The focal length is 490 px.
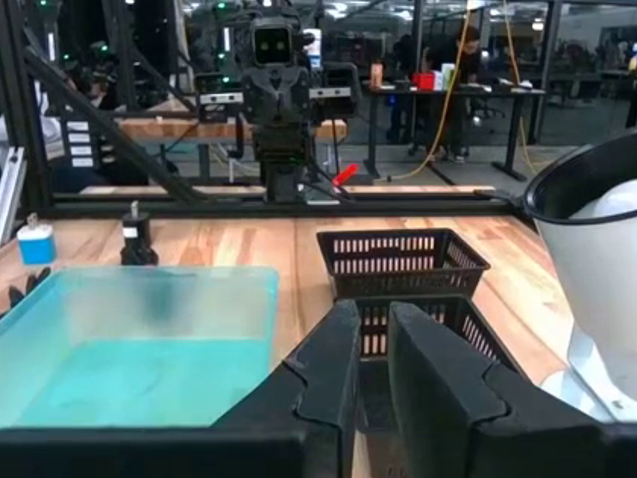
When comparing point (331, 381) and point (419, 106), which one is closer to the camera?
point (331, 381)

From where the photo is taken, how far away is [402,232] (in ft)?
1.821

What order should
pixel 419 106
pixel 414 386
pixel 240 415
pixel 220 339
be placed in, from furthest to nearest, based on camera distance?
pixel 419 106
pixel 220 339
pixel 414 386
pixel 240 415

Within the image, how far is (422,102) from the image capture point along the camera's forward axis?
3583 millimetres

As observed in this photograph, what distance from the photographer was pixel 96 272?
1.398 feet

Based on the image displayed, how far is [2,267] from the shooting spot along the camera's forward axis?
566 millimetres

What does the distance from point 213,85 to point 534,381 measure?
45.4cm

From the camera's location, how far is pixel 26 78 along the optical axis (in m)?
0.659

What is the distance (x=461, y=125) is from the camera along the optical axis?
11.994 ft

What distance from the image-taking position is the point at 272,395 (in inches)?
2.59

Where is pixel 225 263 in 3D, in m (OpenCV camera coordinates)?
(-0.111, 0.029, 0.597)

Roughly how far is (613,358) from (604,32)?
4.299 m

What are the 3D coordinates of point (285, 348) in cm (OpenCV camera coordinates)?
(-2.8, 9.5, 43.1)

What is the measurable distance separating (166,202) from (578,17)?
403.9 centimetres

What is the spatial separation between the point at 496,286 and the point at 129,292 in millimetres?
380

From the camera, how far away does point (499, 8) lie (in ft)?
12.158

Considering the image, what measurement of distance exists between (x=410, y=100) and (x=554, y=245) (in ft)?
11.470

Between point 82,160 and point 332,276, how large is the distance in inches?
57.48

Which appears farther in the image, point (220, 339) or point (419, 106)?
point (419, 106)

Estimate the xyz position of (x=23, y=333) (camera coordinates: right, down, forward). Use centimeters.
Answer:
(-21.1, 6.7, 35.8)

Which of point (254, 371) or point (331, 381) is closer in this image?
point (331, 381)

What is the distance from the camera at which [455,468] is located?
0.068 meters

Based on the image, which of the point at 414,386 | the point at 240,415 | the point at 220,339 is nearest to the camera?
the point at 240,415
